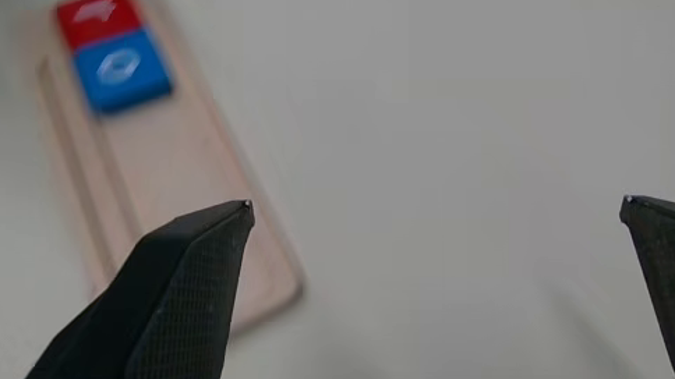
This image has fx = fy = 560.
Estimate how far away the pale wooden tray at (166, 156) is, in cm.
19.8
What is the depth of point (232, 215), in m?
0.094
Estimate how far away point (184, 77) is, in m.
0.230
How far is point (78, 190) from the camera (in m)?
0.200
